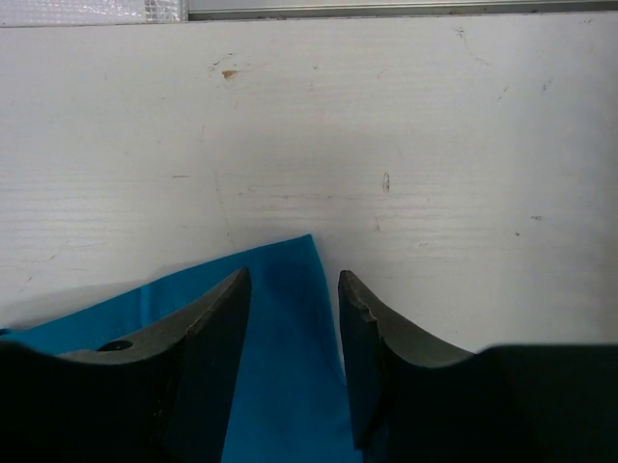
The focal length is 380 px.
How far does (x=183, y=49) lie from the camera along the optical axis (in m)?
0.160

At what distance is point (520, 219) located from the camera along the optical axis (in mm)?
155

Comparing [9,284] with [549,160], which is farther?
[9,284]

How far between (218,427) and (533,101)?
164 mm

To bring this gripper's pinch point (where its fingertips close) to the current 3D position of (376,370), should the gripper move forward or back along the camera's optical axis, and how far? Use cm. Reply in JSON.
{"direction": "back", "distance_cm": 8.3}

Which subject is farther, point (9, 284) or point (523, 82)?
point (9, 284)

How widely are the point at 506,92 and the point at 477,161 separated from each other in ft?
0.098

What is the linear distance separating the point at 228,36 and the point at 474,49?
10.2 cm

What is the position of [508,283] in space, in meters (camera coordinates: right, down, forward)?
(0.083, 0.019, 0.157)

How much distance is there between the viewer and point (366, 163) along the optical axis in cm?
15.8

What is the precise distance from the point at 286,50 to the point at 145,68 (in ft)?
0.202

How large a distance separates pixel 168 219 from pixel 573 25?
0.602 ft

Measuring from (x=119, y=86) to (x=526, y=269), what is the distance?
0.190m

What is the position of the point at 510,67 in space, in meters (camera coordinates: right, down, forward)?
(0.081, -0.069, 0.151)

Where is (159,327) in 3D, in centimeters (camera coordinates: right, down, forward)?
(-3.5, 2.1, 8.7)

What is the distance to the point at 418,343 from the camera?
7.7 cm

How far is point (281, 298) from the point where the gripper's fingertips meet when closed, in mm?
18

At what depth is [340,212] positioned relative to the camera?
160 mm

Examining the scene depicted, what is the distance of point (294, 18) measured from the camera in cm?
15.6

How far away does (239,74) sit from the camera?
0.159 m

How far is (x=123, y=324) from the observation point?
16.8 centimetres

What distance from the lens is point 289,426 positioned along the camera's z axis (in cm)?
16.6

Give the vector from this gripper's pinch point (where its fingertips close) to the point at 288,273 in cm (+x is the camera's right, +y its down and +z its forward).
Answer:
(-0.3, -0.1, 1.3)

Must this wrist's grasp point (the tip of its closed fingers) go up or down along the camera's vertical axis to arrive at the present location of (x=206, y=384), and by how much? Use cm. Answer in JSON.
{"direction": "down", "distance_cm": 1.7}
